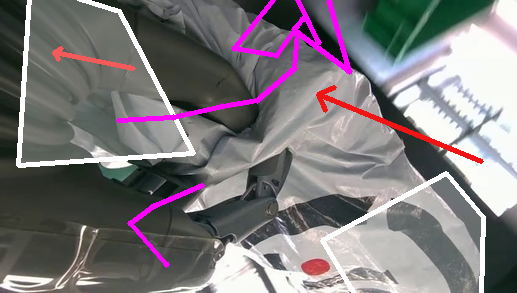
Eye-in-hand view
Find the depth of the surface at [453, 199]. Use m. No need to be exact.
0.32
